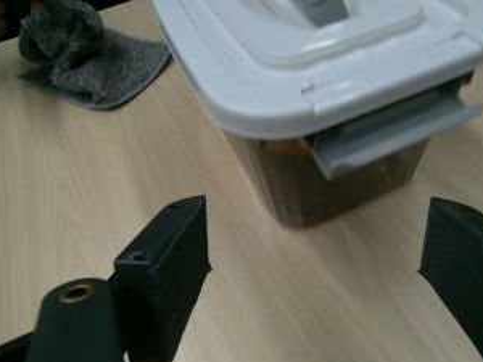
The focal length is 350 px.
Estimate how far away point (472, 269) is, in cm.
8.0
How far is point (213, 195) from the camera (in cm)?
29.7
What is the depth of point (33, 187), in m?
0.325
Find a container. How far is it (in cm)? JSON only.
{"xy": [327, 78], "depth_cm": 16.5}
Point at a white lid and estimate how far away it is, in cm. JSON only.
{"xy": [287, 76], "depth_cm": 16.8}
